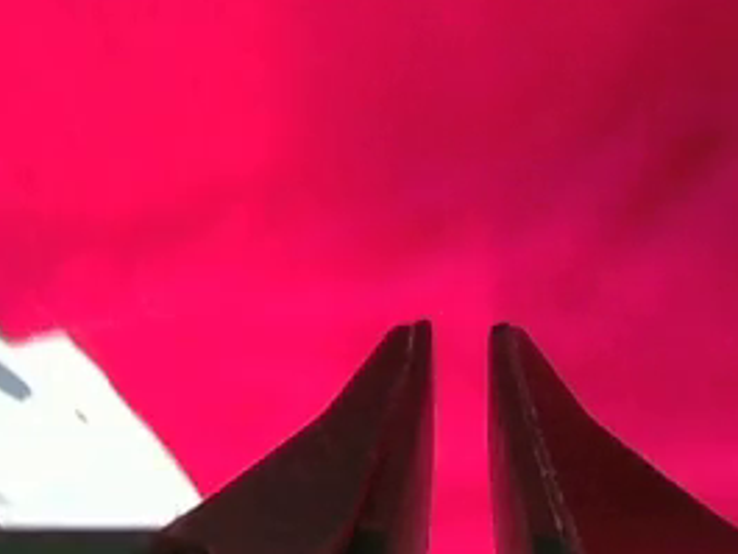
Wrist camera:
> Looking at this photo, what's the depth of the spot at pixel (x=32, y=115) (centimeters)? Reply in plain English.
The range from the camera to the spot at pixel (x=32, y=115) is 19.3 cm.
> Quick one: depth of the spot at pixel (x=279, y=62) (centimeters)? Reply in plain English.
The camera is separated from the spot at pixel (x=279, y=62) by 15.8 cm.
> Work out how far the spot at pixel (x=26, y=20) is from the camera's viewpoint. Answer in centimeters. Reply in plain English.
The picture puts the spot at pixel (x=26, y=20) at a depth of 17.7 cm.
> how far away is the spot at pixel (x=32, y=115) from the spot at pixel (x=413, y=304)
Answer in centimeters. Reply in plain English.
A string stretched from the spot at pixel (x=413, y=304) to the spot at pixel (x=32, y=115) would measure 7.4 cm.
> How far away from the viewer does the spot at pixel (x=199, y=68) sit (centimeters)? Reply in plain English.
In camera coordinates, the spot at pixel (x=199, y=68) has a depth of 16.5 cm.
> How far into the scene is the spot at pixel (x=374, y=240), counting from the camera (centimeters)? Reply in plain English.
Relative to the camera, the spot at pixel (x=374, y=240) sits at a depth of 17.5 cm.
